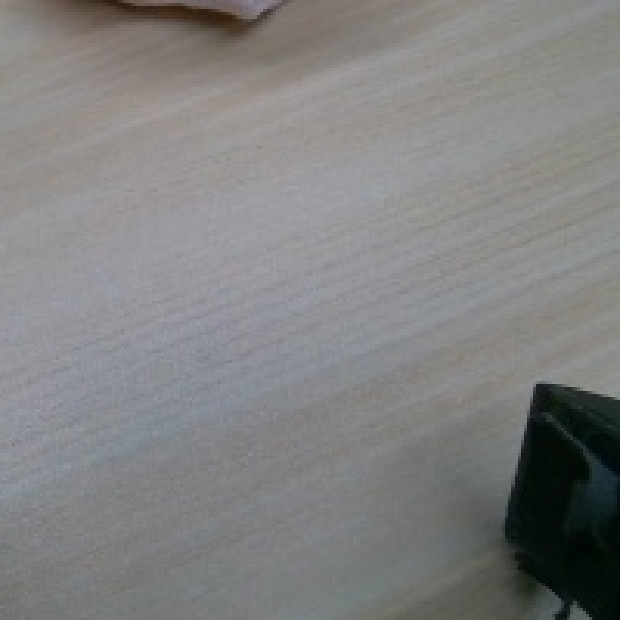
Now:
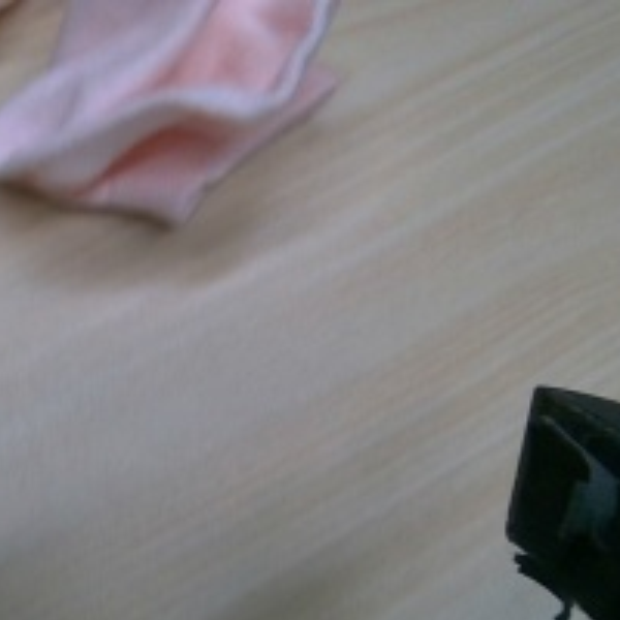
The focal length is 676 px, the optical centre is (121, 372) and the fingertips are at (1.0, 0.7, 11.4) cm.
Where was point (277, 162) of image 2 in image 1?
out of view
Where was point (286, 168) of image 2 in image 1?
out of view
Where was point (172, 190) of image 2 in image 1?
out of view
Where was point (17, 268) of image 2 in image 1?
[72, 65]
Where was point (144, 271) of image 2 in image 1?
[209, 73]
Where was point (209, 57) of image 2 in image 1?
out of view
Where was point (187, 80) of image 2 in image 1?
out of view
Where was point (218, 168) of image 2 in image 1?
out of view
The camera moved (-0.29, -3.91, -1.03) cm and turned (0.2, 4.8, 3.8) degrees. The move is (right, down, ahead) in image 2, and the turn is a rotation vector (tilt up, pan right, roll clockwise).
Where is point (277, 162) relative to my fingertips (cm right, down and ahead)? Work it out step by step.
In image 1: out of view, so can't triangulate
Depth: about 16.5 cm
Right of the camera = (x - centre x) * depth / focal length = (277 - 121) * 16.5 / 676 = 3.8 cm
Down from the camera = (y - centre y) * depth / focal length = (162 - 372) * 16.5 / 676 = -5.1 cm
Offset = (right, down, depth) - fingertips = (3.8, -5.1, 16.5) - (1.0, 0.7, 11.4) = (2.8, -5.8, 5.1) cm
Would the fingertips close on that exact spot? no
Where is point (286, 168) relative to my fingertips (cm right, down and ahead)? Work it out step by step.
In image 1: out of view, so can't triangulate
Depth: about 16.4 cm
Right of the camera = (x - centre x) * depth / focal length = (286 - 121) * 16.4 / 676 = 4.0 cm
Down from the camera = (y - centre y) * depth / focal length = (168 - 372) * 16.4 / 676 = -4.9 cm
Offset = (right, down, depth) - fingertips = (4.0, -4.9, 16.4) - (1.0, 0.7, 11.4) = (3.0, -5.6, 5.0) cm
Would the fingertips close on that exact spot? no
